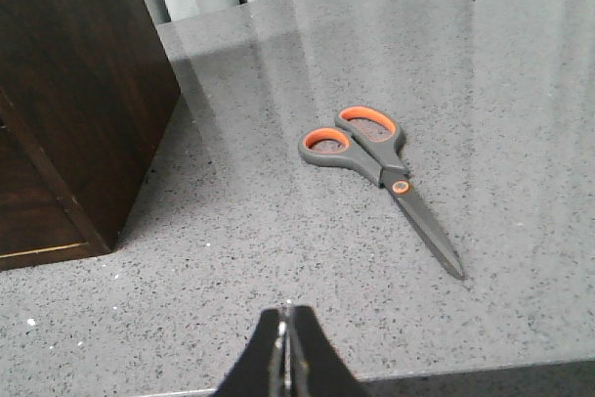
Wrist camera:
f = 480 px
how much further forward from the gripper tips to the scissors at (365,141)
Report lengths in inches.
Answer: 10.6
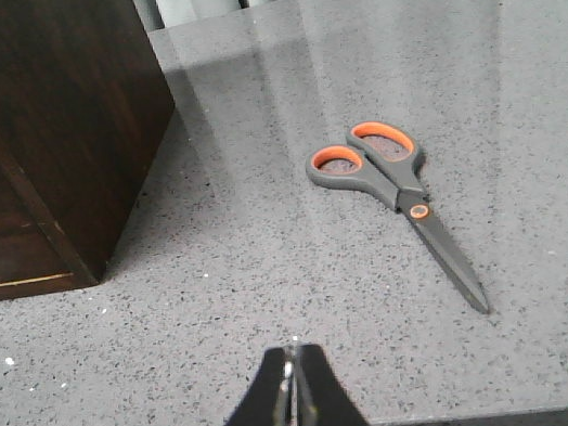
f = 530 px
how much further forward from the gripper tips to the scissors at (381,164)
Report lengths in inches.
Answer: 10.5
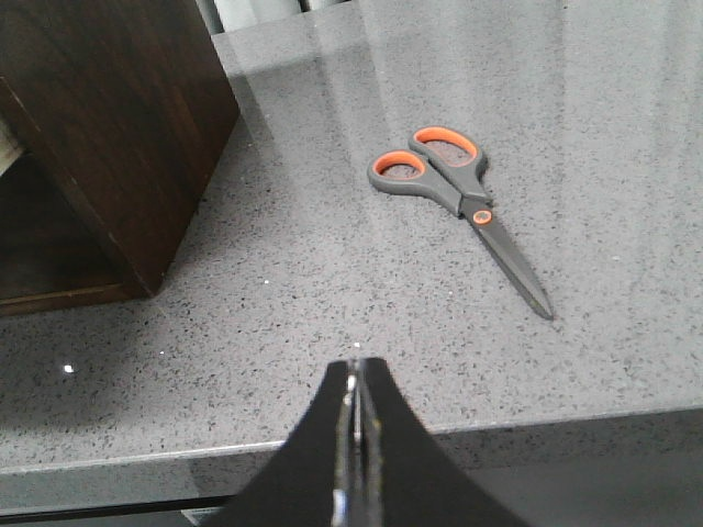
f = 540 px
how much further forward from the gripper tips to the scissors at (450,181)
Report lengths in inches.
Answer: 10.1
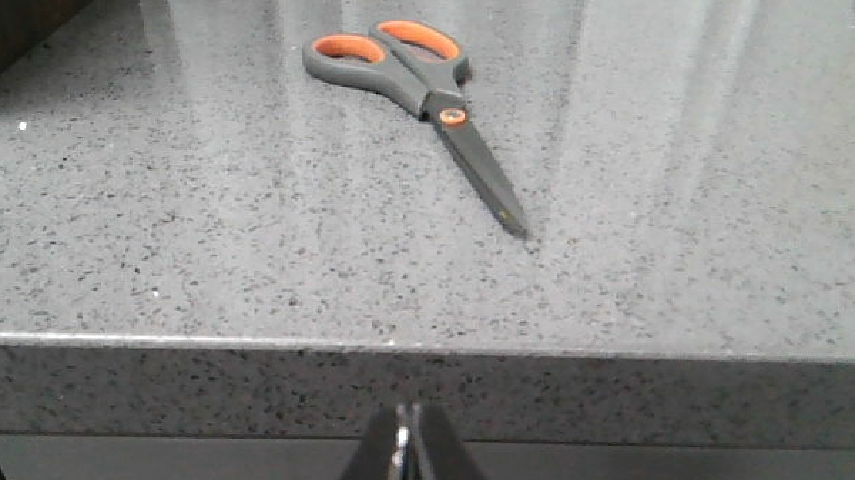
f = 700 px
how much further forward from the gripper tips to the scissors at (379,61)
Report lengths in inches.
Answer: 10.0
